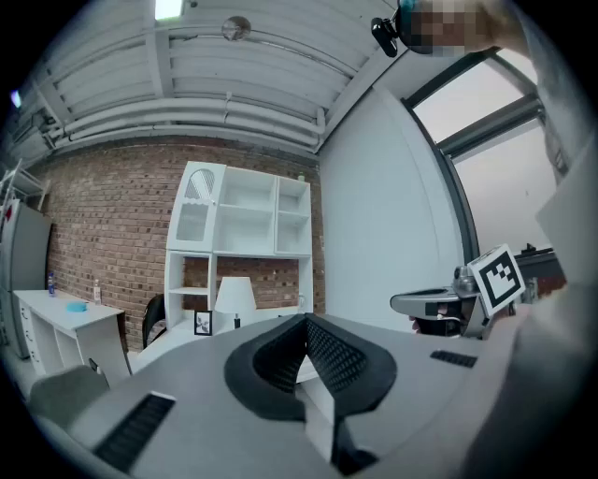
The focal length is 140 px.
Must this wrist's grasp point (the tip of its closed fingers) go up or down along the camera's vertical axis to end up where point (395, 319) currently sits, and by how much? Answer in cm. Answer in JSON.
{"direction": "down", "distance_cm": 43.8}

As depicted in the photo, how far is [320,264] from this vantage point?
143.6 centimetres

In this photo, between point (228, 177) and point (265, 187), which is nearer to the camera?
point (228, 177)

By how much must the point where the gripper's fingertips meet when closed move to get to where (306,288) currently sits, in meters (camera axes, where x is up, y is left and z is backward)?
(-0.324, -0.039, -0.967)

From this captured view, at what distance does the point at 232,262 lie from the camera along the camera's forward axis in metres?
1.10

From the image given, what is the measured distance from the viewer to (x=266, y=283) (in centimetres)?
117.9

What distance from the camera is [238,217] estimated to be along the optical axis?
107.9 centimetres

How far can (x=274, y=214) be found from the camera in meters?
1.00

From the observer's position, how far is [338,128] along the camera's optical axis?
133.0 centimetres

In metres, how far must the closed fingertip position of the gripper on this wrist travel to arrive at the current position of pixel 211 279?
0.91

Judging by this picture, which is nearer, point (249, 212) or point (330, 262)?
point (249, 212)

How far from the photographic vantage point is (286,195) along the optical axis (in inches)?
52.18

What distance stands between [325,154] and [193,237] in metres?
1.63

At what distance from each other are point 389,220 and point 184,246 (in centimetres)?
130.1

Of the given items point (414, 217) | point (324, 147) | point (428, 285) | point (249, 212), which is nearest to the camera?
point (428, 285)

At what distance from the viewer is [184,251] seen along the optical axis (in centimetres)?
71.0

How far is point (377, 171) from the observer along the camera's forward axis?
2.988 ft

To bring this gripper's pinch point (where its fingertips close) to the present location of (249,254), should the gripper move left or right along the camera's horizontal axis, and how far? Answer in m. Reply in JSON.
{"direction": "left", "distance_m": 0.344}

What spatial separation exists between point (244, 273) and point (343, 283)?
85.8 cm

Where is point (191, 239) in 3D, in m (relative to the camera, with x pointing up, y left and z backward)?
(0.005, 0.674, -0.740)

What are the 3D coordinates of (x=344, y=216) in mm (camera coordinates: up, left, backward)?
(220, -394, -1242)

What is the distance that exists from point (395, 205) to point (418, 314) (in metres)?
0.85

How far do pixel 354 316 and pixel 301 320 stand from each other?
1.17 metres

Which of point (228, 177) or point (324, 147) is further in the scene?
point (324, 147)

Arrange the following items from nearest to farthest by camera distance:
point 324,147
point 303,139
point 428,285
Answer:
1. point 428,285
2. point 303,139
3. point 324,147

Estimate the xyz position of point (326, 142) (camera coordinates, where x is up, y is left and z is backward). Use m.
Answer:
(1.236, -0.322, -1.554)

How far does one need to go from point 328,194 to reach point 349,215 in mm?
442
